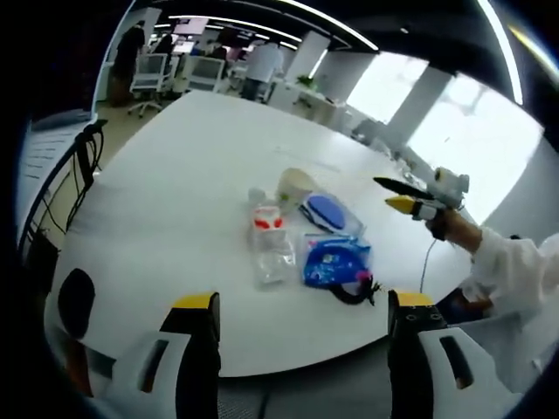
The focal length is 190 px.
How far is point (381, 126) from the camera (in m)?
2.152
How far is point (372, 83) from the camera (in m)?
3.043
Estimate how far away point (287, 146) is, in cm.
64.4
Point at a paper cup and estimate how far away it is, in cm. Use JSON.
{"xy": [295, 185], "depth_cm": 33.3}
